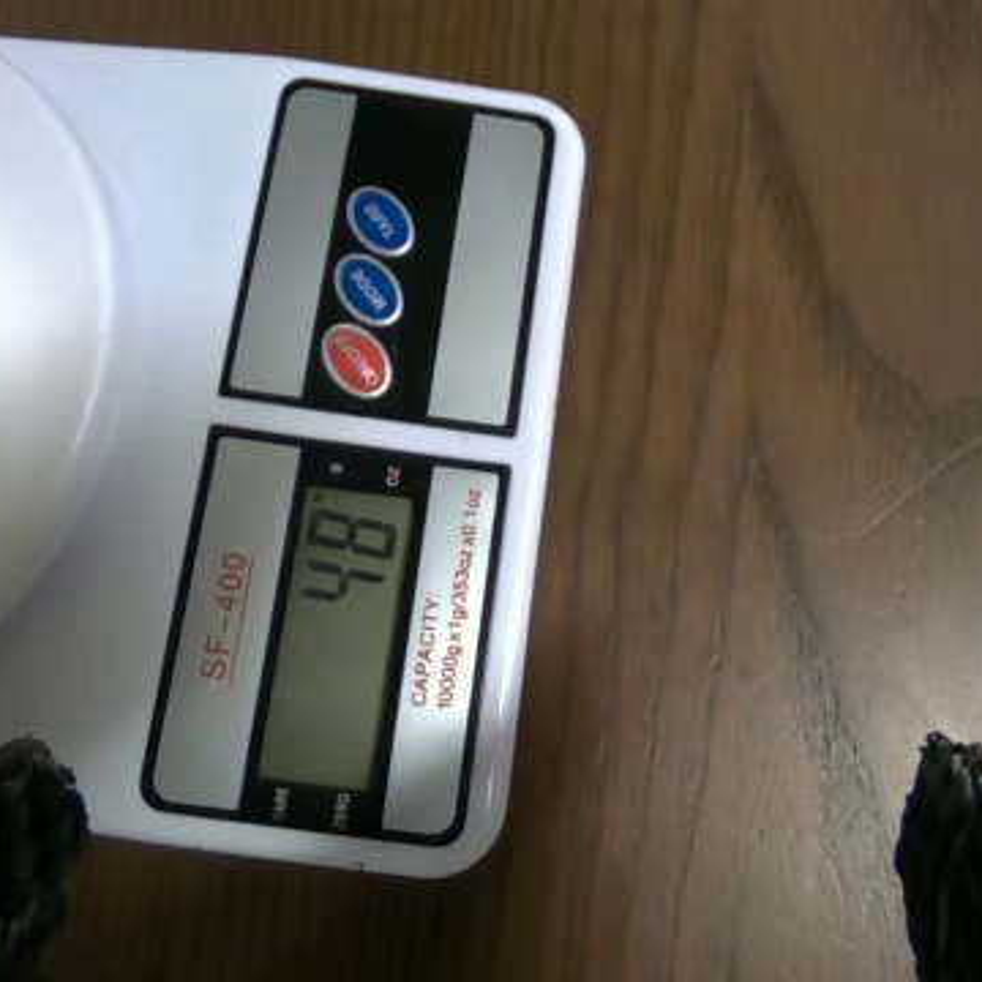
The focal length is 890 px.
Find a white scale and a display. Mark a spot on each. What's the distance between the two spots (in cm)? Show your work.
White scale: at (208, 546), depth ~ 15.9 cm
Display: at (347, 560), depth ~ 16.0 cm
Difference across the image ~ 2.5 cm
Depth difference = 16.0 - 15.9 = 0.1 cm
Straight-line distance = sqrt(difference across the image**2 + depth difference**2) = sqrt(2.5**2 + 0.1**2) = 2.5 cm
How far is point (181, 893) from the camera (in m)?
0.17
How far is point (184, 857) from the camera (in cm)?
16.8
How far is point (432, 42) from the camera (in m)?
0.20
